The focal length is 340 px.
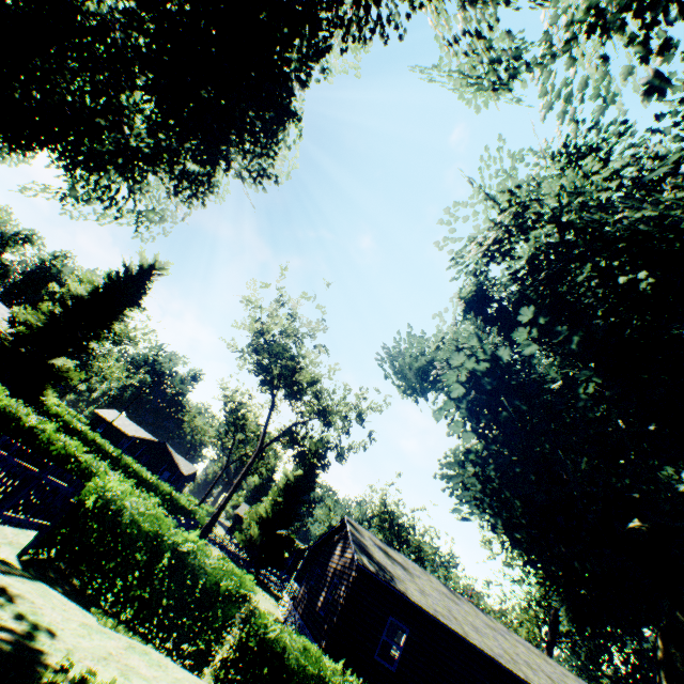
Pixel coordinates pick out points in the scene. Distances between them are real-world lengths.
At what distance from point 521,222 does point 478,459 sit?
9563 mm

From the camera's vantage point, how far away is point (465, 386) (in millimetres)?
13711

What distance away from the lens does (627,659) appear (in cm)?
6706

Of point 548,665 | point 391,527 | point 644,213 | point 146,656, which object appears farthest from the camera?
point 391,527

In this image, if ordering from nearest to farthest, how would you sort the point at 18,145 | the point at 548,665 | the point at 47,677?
the point at 47,677
the point at 18,145
the point at 548,665

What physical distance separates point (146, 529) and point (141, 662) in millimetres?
4464

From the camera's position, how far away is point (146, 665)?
4.67 meters

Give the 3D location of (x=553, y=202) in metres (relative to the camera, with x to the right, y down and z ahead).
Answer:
(7.87, -5.20, 12.75)

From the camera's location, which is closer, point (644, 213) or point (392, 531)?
point (644, 213)

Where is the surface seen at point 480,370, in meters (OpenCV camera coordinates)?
(4.57, 0.94, 11.30)

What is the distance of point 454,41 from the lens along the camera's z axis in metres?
11.2

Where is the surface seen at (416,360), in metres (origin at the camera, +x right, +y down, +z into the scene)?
(4.00, 1.01, 18.44)

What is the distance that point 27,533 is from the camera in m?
9.25

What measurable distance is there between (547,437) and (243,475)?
950 inches

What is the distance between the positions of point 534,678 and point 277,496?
28.1 m

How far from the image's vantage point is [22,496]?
22.0ft

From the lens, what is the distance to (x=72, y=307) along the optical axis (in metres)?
34.9

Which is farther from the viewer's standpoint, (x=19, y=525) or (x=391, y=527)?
(x=391, y=527)

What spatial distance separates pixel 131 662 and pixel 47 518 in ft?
17.8

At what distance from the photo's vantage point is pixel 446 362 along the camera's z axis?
46.7ft

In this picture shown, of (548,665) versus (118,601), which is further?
(548,665)

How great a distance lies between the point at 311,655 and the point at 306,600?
14667 mm

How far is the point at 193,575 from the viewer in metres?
8.30
